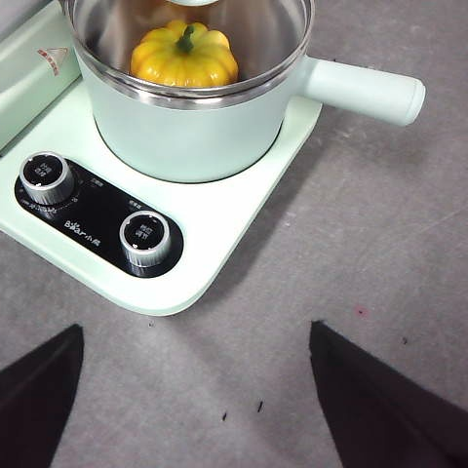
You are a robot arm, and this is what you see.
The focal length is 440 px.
Prompt: fingertips to the steamer, forward component along the gripper's axis only? Use cm.
Response: 17.6

Prompt: To get my fingers lined up with the pumpkin, which way and how far do I move sideways? Use cm. Use signs: + is right.
Response: -0.8

Prompt: Tell me how much farther the gripper must advance to line up with the pumpkin. Use cm.
Response: 23.5

